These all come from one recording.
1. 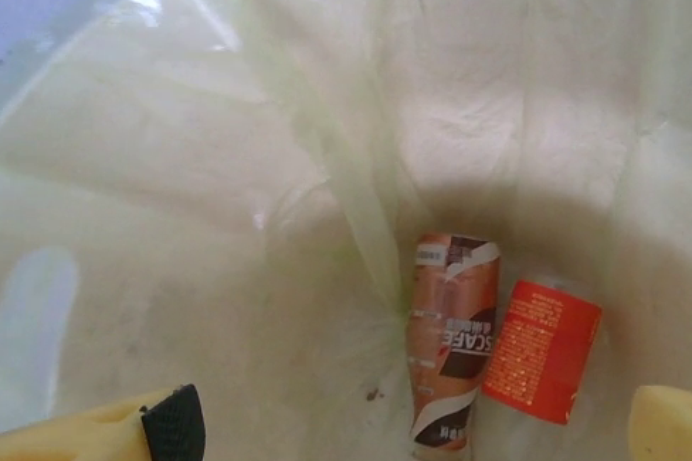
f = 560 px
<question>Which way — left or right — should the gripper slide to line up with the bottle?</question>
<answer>right</answer>
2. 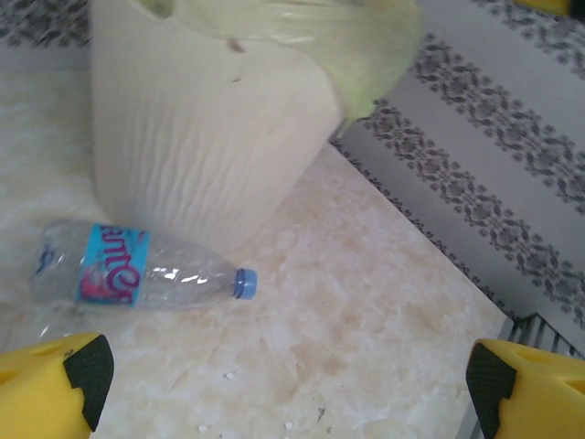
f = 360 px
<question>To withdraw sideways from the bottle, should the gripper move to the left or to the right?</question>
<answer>right</answer>
